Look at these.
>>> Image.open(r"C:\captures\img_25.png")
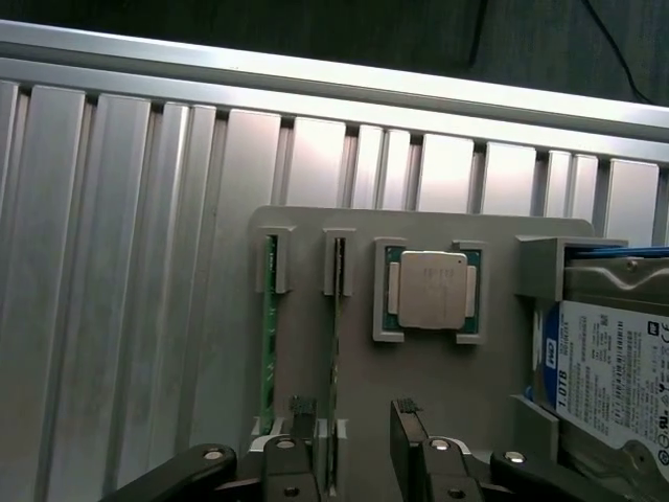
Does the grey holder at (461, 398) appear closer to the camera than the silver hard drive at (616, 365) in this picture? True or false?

False.

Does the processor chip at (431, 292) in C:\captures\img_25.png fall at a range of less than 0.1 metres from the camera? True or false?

False.

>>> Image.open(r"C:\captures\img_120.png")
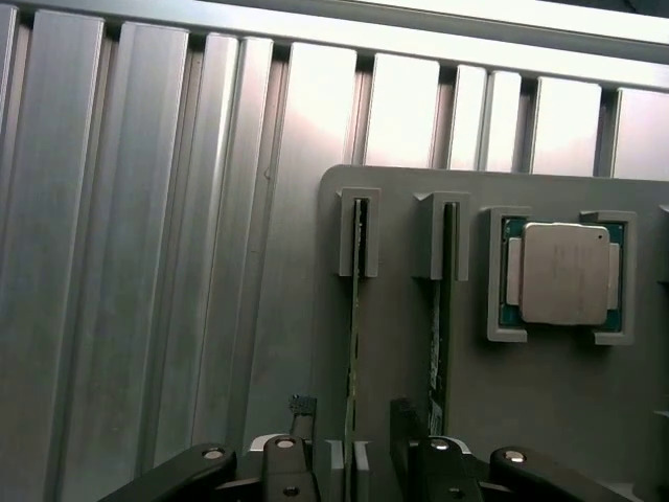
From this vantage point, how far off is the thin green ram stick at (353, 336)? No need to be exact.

~0.16 metres.

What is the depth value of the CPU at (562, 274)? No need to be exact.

~0.17 metres.

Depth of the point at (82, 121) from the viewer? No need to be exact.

~0.19 metres.

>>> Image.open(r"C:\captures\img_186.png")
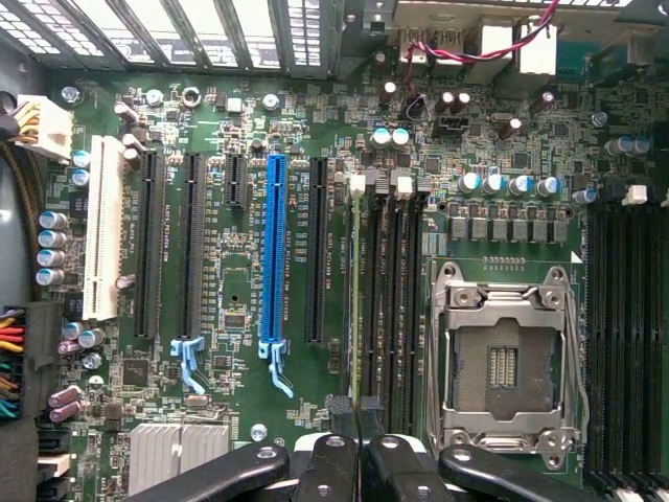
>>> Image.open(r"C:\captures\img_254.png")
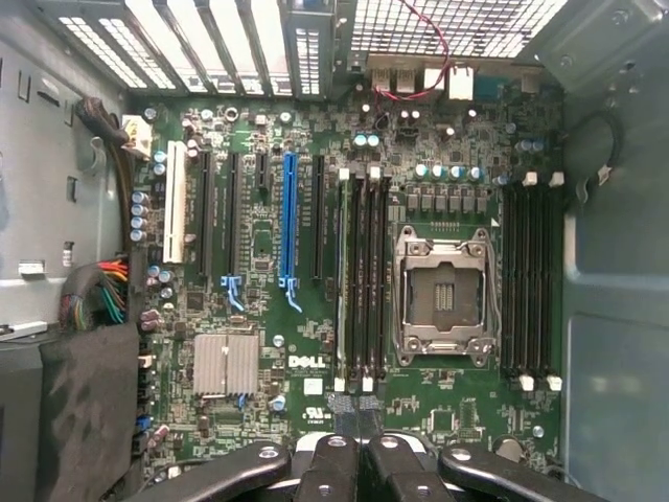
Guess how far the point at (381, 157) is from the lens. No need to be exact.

~0.31 metres.

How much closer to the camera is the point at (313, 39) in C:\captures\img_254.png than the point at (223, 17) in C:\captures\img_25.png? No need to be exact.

0.87 metres.

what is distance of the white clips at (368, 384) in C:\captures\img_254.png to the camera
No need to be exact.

~0.29 metres.

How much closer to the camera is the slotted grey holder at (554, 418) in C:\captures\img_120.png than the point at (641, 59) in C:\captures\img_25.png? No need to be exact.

0.98 metres.

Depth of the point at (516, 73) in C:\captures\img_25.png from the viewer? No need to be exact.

~1.14 metres.

